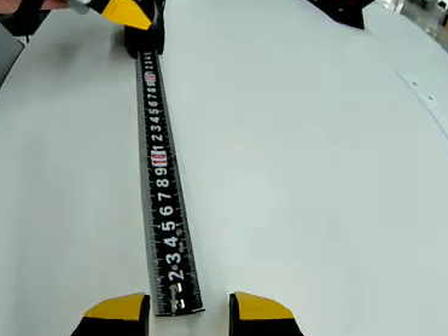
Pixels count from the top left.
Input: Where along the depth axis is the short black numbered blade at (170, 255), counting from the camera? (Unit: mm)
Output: About 140 mm from the camera.
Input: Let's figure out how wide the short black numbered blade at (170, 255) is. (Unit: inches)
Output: My estimate is 1.0 in.
